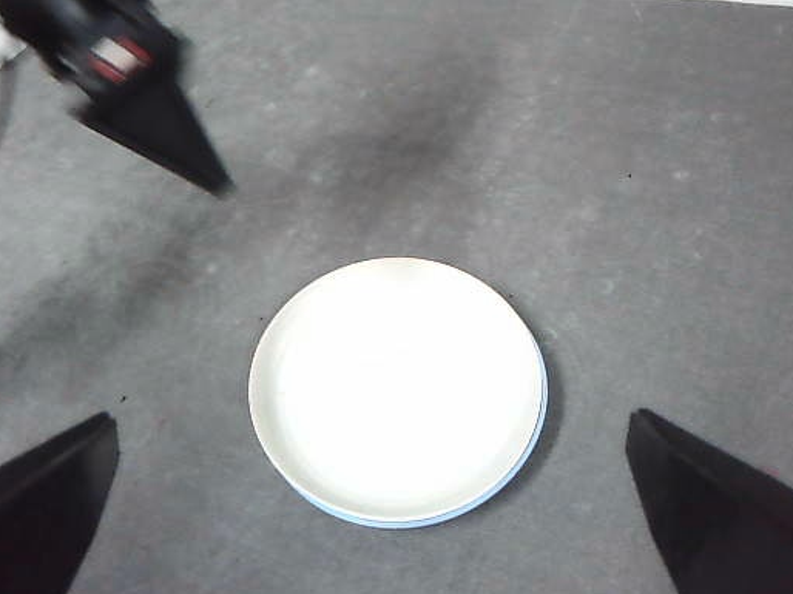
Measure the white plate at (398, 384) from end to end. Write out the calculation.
True size ≈ 20.1 cm
Edge pixels: (298, 492), (498, 293)
Size in the image = √((498 − 298)² + (492 − 293)²) = 282 px
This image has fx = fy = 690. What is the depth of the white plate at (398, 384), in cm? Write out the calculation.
Distance = focal length × true size ÷ size in the image = 690 × 20.1 ÷ 282 = 49.2 cm
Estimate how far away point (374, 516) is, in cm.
43.5
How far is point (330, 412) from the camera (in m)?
0.497
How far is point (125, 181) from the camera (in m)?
0.715
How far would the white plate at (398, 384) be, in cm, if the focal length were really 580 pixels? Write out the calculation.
Distance = focal length × true size ÷ size in the image = 580 × 20.1 ÷ 282 = 41.3 cm
